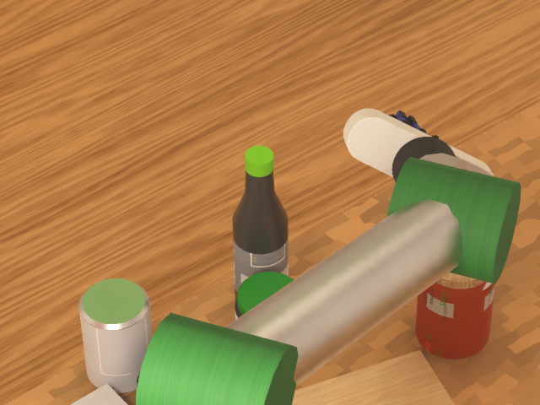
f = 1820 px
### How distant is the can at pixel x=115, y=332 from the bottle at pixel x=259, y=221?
~0.19 metres

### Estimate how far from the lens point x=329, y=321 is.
~1.40 metres

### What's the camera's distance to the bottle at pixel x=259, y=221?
~1.93 metres

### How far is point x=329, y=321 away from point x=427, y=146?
~0.29 metres

